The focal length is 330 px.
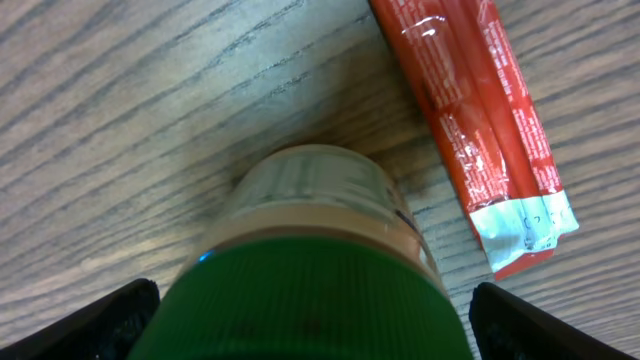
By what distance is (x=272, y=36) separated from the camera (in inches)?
4.10

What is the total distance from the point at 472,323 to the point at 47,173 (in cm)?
16.2

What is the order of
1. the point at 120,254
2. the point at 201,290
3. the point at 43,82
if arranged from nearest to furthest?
the point at 201,290
the point at 43,82
the point at 120,254

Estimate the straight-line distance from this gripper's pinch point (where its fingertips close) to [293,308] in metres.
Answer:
0.045

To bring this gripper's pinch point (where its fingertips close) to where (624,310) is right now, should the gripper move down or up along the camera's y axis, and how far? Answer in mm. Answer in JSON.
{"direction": "down", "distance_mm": 21}

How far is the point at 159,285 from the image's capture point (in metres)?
0.145

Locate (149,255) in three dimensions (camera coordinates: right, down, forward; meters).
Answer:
(-0.072, 0.033, 0.139)

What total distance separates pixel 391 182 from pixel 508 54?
5.2 centimetres

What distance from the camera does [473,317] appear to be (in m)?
0.094

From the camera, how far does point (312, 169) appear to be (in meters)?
0.094

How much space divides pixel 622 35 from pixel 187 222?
0.162m

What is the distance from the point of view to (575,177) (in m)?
0.116

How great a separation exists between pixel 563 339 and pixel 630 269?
4.11 inches

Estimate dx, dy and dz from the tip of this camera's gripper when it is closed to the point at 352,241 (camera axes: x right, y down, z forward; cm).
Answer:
(0.7, -2.2, -2.8)

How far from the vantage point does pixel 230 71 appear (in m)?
0.109

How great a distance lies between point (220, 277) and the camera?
0.061m

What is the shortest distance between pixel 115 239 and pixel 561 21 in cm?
18.1

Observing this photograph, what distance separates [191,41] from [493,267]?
13.1cm

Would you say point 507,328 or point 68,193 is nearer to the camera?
point 507,328

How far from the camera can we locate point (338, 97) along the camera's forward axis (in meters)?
0.110

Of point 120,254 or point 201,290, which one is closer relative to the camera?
point 201,290

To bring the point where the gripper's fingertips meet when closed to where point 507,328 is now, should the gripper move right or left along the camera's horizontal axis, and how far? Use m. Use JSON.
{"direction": "right", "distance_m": 0.046}

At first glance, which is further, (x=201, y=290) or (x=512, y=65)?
(x=512, y=65)

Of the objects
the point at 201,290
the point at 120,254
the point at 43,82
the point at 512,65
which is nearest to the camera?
the point at 201,290

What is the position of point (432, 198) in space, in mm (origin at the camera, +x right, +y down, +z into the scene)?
(44, 8, 122)

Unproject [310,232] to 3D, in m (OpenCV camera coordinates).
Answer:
(-0.001, 0.011, 0.067)

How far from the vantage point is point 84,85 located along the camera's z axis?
11.3 centimetres
